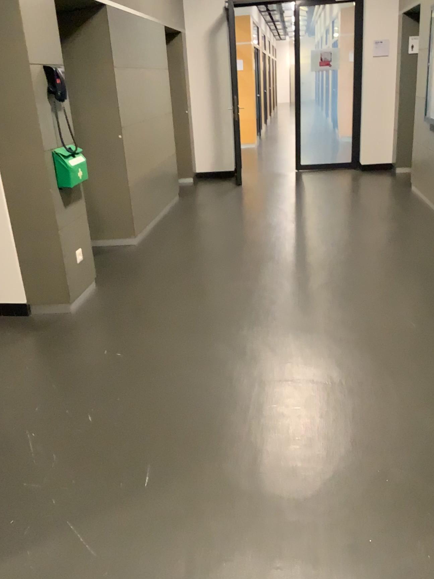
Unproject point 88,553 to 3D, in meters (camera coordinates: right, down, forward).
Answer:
(-0.42, 0.86, 1.78)

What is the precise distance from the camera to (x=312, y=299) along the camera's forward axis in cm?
360

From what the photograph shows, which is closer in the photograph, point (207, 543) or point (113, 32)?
point (207, 543)

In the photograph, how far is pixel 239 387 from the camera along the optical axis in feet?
8.72

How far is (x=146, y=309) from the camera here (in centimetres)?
362

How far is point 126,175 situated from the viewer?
4.87 m

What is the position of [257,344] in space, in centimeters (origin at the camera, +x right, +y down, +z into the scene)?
(23, 31, 305)

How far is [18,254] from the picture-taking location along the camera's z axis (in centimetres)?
356

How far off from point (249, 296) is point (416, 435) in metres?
1.69

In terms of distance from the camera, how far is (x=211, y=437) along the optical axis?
7.58 feet

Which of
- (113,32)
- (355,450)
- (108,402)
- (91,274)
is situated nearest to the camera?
(355,450)

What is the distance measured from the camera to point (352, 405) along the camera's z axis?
2.45 metres

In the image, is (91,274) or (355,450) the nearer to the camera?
(355,450)

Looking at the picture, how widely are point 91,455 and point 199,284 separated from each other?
1.94 m

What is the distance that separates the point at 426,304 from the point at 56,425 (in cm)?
232

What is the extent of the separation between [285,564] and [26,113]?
2.79m

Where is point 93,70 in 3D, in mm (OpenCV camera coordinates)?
(-1068, -1901, 4586)

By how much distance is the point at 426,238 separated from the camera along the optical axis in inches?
182

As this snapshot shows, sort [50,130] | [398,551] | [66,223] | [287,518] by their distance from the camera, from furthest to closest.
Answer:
[66,223]
[50,130]
[287,518]
[398,551]

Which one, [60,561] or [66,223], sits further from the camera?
[66,223]

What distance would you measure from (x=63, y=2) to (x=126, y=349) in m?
3.10

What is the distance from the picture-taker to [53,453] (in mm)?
2273

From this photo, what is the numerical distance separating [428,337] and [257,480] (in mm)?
1471
